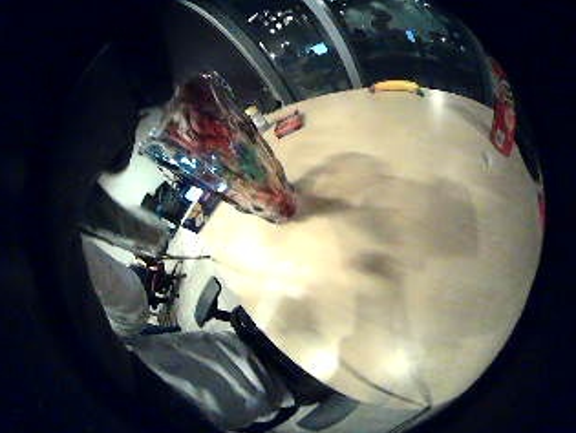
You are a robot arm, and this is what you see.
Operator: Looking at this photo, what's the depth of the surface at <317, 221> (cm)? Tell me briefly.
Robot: In this image, the depth of the surface at <317, 221> is roughly 18 centimeters.
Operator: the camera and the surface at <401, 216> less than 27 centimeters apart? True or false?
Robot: True.
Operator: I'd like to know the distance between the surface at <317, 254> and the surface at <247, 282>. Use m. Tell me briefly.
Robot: As the crow flies, the surface at <317, 254> to the surface at <247, 282> is 0.11 meters.
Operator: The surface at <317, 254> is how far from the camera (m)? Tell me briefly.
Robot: The surface at <317, 254> has a depth from the camera of 0.16 meters.
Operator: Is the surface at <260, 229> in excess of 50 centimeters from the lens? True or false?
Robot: False.
